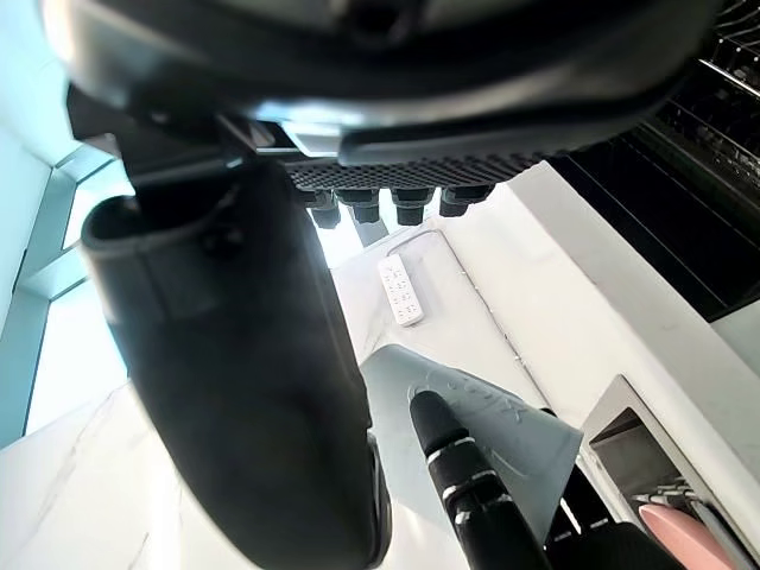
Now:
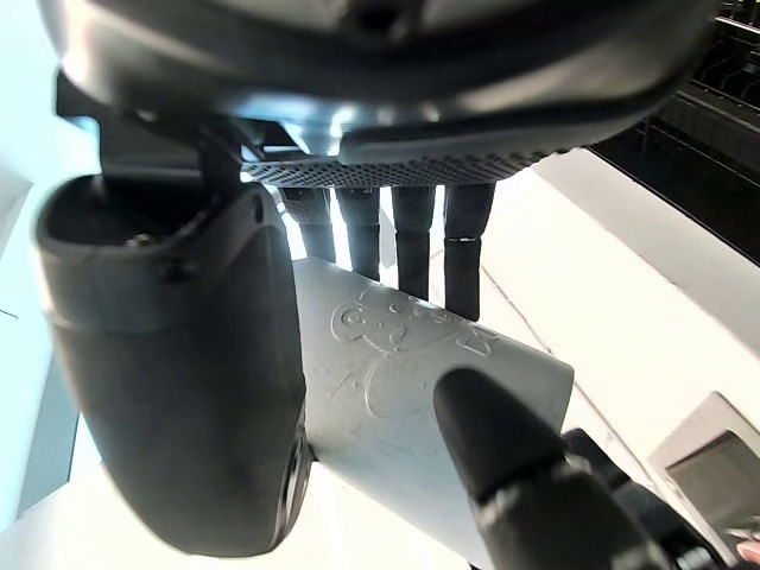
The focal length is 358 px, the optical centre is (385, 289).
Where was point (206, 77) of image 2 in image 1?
on the gripper
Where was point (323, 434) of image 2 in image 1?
hidden
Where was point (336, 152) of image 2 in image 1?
on the gripper
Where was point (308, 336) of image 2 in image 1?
hidden
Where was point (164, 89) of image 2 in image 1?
on the gripper
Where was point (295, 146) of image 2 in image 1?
on the gripper
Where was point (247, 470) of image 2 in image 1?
on the gripper
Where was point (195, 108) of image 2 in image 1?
on the gripper
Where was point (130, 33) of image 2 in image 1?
on the gripper
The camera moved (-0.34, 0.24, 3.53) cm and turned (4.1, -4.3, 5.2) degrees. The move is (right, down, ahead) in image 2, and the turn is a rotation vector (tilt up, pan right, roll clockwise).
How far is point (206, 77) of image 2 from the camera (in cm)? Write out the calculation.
In image 1: it moves with the camera, so can't triangulate
Estimated depth ≈ 4.2 cm
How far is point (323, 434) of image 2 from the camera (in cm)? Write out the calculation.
In image 1: hidden, so can't triangulate
Estimated depth ≈ 9.6 cm
